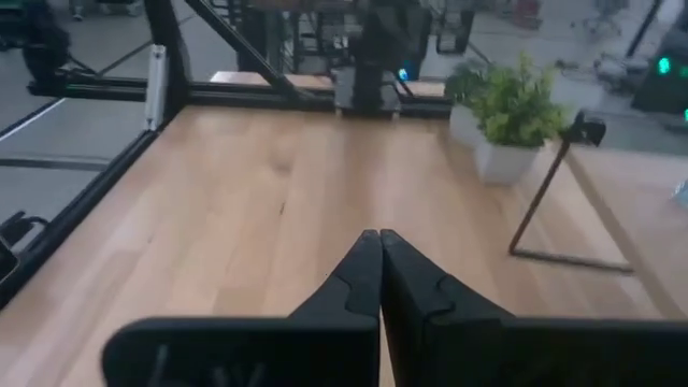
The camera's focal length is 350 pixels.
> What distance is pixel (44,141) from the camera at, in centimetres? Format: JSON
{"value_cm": 196.4}
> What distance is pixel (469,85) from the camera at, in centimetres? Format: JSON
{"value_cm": 52.6}
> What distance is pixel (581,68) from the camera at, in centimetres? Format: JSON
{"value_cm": 336.8}
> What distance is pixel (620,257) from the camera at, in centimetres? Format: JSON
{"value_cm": 40.7}
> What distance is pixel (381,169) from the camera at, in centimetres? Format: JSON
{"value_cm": 52.2}
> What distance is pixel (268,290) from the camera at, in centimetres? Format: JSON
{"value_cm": 34.2}
